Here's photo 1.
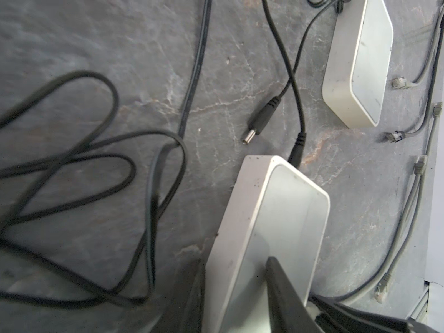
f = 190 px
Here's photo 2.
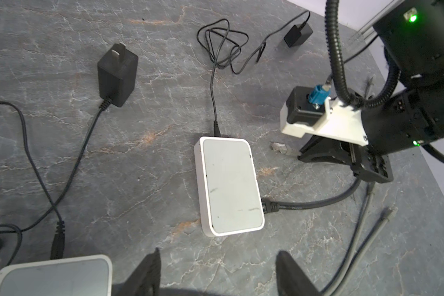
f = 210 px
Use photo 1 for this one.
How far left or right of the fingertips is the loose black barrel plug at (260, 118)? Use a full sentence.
The arm's lateral step to align the jaws with the loose black barrel plug at (260, 118) is 1.9 cm to the right.
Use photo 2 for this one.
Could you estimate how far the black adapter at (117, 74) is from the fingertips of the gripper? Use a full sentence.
The distance separating the black adapter at (117, 74) from the fingertips is 18.0 cm.
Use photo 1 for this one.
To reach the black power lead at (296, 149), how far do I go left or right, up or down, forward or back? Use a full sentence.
To bring the fingertips to the black power lead at (296, 149), the gripper must move 4.6 cm to the right, 3.9 cm up and 5.4 cm forward.
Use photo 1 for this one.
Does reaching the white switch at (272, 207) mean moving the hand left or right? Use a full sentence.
To reach the white switch at (272, 207), the hand has to go right.
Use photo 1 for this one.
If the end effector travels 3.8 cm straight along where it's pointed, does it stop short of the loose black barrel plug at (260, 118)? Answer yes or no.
Yes.
